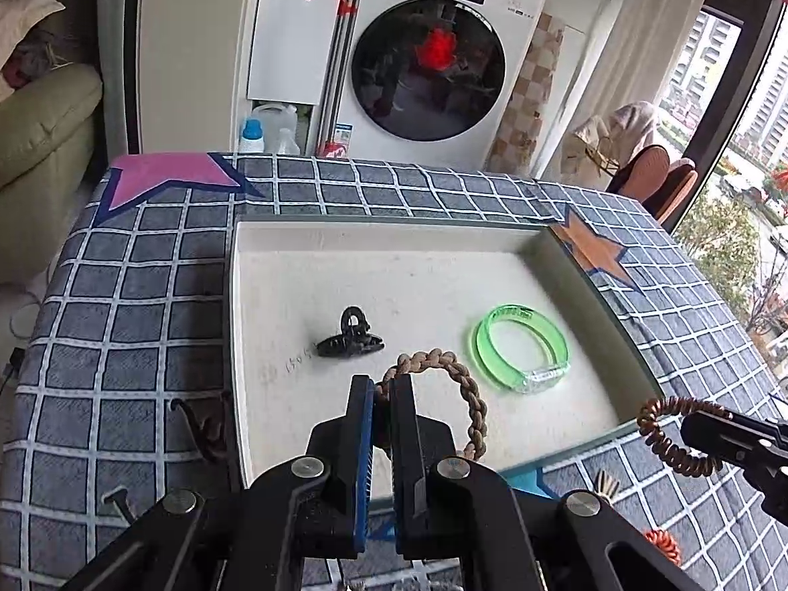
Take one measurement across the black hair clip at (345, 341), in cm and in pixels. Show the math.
Physical size ≈ 3.6 cm
Edges: (324, 356), (369, 325)
Size in pixels = √((369 − 324)² + (356 − 325)²) = 55 px
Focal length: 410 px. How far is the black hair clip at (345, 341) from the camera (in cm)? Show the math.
Depth = focal length × physical size / size in pixels = 410 × 3.6 / 55 = 26.8 cm
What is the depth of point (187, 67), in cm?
80.8
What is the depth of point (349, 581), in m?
0.167
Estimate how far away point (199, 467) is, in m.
0.193
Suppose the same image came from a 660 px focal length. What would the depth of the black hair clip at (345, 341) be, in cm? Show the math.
Depth = focal length × physical size / size in pixels = 660 × 3.6 / 55 = 43.2 cm
